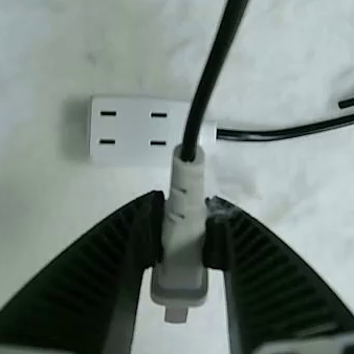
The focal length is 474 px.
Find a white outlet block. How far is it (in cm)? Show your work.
Location: (138, 128)
Opposite edges: (138, 97), (138, 164)
Apparent size = 164 - 97 = 67 px
Real size ≈ 3.2 cm
Distance = focal length · real size / apparent size = 474 · 3.2 / 67 = 22.6 cm
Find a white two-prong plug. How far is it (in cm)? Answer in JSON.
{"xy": [178, 260], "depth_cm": 12.8}
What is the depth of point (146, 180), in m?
0.221
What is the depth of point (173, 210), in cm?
12.7
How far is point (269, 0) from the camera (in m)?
0.231
